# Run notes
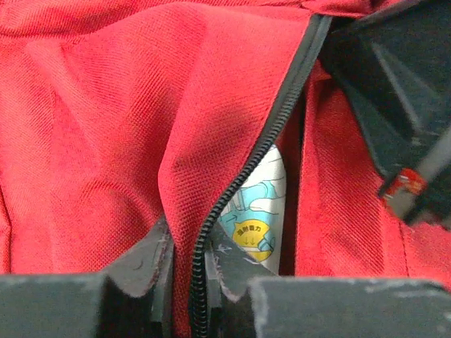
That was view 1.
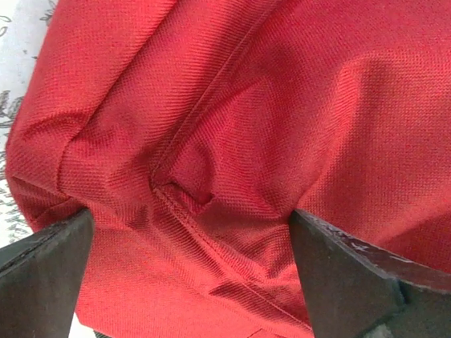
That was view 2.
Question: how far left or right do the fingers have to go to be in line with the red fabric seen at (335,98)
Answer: Right: 5.4 centimetres.

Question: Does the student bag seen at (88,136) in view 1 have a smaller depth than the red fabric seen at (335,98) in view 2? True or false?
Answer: False.

